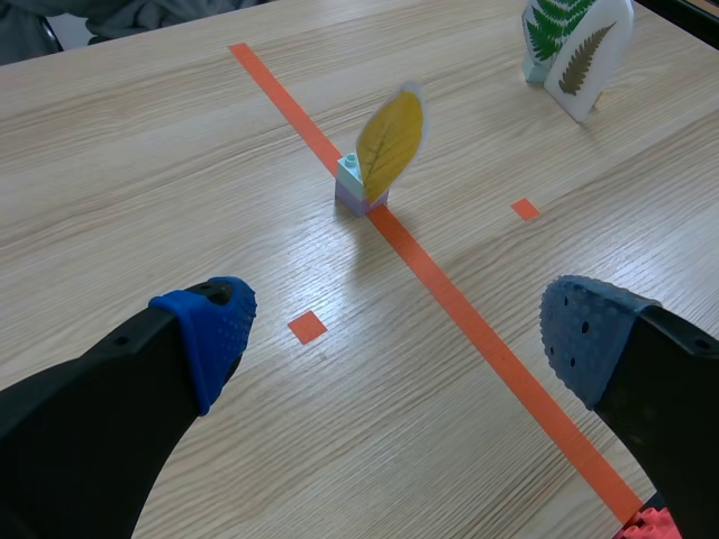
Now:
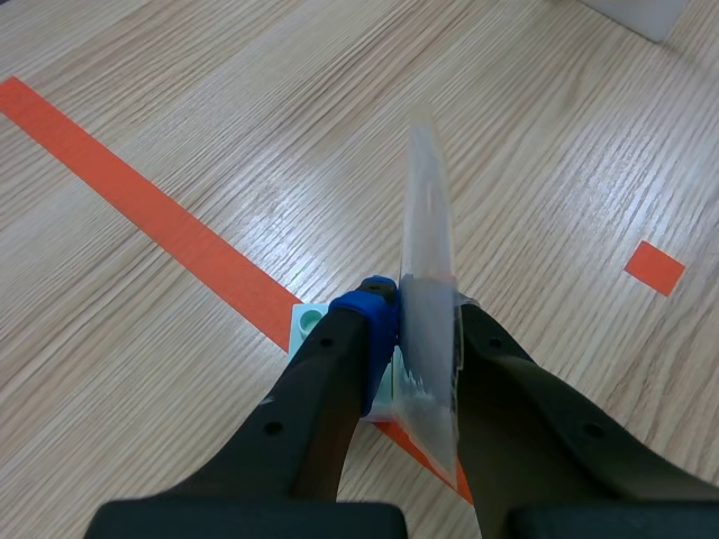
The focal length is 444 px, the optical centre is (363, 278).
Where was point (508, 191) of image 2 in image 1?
[470, 160]
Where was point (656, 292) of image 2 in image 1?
[521, 218]
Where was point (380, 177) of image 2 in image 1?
hidden
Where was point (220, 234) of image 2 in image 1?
[327, 136]
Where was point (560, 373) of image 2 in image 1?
[461, 231]
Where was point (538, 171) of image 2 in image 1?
[489, 157]
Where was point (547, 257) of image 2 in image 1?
[476, 190]
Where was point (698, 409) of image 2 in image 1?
[517, 262]
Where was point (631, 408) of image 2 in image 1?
[487, 252]
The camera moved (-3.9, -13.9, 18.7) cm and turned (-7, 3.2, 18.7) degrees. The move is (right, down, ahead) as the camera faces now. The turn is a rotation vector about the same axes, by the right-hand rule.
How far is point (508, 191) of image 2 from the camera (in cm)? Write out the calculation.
Same point in image 1: (470, 160)
Lens distortion: small
Without the rotation = (470, 160) rotated by (7, -3.2, -18.7) degrees = (395, 76)
Shift in y = 76 - 191 = -115 px
Pixels from centre = 76 - 278 = -202 px
Depth = (focal length × move down - pixels from centre × move ahead) / shift = (444 × (-13.9) - (-202) × 18.7) / (-115) = (-6171.6 - (-3777.4)) / (-115) = -2394.2 / (-115) = 20.8 cm
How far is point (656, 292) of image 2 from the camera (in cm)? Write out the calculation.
Same point in image 1: (521, 218)
Lens distortion: small
Without the rotation = (521, 218) rotated by (7, -3.2, -18.7) degrees = (462, 119)
Shift in x = 462 - 656 = -194 px
Pixels from centre = 462 - 363 = 99 px
Depth = (focal length × move right - pixels from centre × move ahead) / shift = (444 × (-3.9) - 99 × 18.7) / (-194) = (-1731.6 - 1851.3) / (-194) = -3582.9 / (-194) = 18.5 cm
